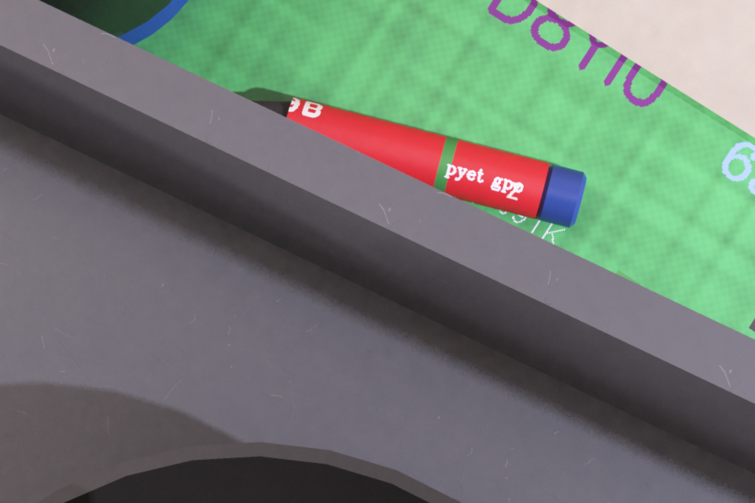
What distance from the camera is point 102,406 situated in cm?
62.4

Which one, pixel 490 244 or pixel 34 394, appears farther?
pixel 34 394

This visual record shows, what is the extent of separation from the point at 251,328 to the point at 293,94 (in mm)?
56

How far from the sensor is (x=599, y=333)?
514mm

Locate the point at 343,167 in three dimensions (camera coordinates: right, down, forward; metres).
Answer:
(-0.006, -0.016, 0.513)

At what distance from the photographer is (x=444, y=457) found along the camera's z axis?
62.2cm

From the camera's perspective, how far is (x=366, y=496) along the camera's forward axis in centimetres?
58.0

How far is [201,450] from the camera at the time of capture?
57.1 centimetres

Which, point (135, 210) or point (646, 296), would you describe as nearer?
point (646, 296)

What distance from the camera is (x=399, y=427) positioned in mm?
623

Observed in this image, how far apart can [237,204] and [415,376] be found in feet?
0.220

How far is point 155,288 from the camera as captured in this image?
2.058 feet

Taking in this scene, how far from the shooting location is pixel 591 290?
51.0 centimetres

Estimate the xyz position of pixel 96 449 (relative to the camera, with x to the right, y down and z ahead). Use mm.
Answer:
(-64, 45, 623)

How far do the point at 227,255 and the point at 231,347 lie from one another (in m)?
0.021

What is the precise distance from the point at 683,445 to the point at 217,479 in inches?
4.42

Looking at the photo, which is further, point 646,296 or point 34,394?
point 34,394
